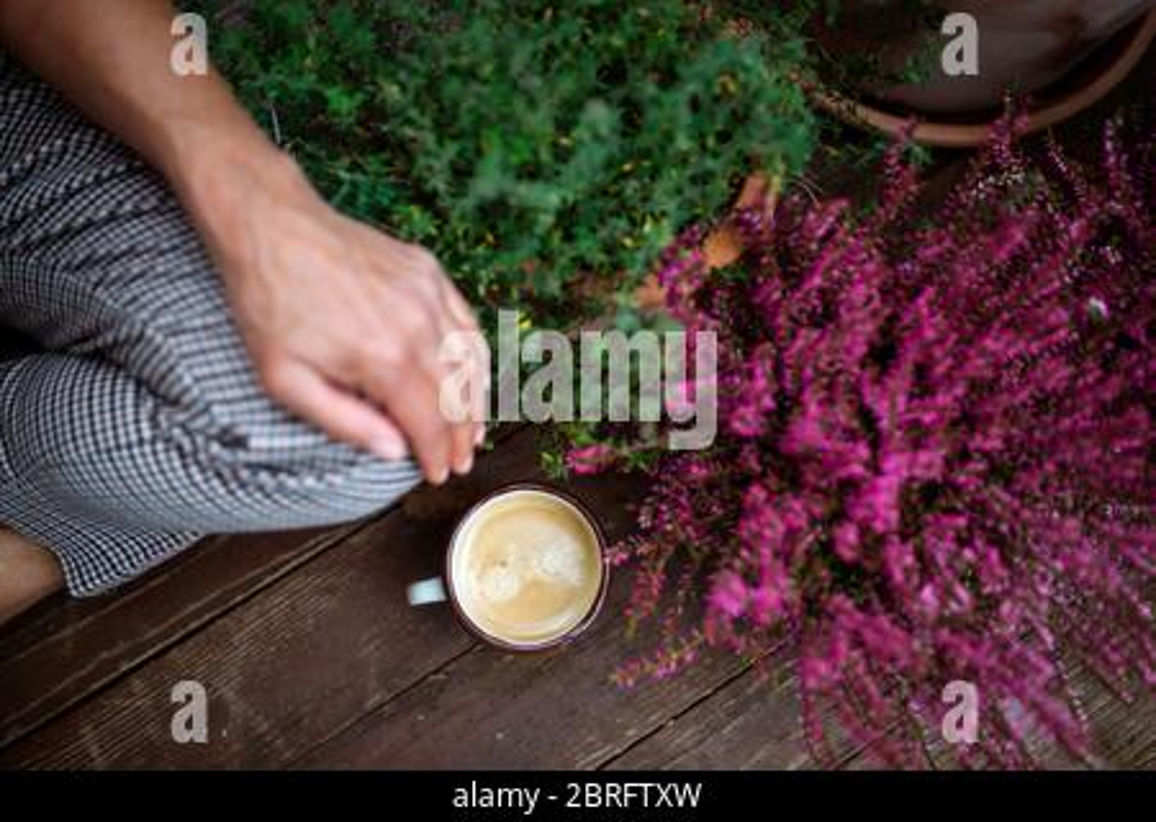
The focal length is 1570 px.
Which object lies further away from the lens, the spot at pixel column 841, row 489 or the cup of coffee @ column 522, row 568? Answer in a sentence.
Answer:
Looking at the spot at pixel column 841, row 489 and the cup of coffee @ column 522, row 568, the one further back is the cup of coffee @ column 522, row 568.
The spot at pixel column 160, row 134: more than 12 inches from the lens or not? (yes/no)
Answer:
Yes
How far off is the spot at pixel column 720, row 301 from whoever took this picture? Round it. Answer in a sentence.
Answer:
The spot at pixel column 720, row 301 lies at roughly 30 inches from the camera.
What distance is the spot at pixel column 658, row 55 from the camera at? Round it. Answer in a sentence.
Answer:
The camera sees the spot at pixel column 658, row 55 at a depth of 28 inches.
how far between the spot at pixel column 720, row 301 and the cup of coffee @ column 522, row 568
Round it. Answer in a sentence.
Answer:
Measured in 3D, the distance from the spot at pixel column 720, row 301 to the cup of coffee @ column 522, row 568 is 8 inches.
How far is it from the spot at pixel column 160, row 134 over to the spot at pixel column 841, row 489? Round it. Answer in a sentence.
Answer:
The Euclidean distance from the spot at pixel column 160, row 134 to the spot at pixel column 841, row 489 measures 14 inches.
